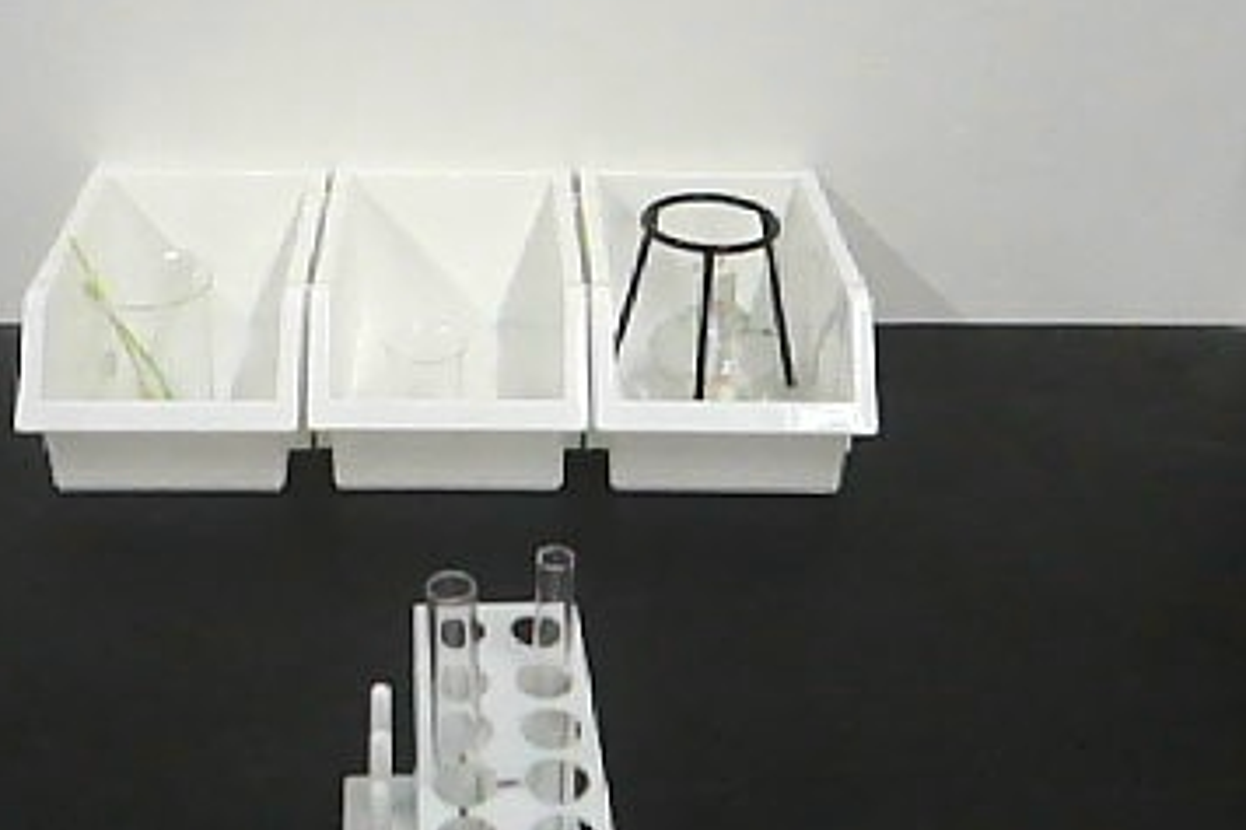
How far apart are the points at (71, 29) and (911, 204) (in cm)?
54.6
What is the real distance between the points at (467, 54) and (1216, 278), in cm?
52.1
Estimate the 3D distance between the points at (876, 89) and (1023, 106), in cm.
9.7
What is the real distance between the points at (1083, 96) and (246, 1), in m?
0.530
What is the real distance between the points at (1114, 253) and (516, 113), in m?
0.409
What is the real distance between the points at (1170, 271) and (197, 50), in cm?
65.5
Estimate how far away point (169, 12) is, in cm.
106.9
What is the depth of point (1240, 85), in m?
1.094
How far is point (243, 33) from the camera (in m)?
1.072
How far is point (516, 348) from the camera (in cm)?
113.1
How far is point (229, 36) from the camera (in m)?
1.072
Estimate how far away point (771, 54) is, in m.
1.077
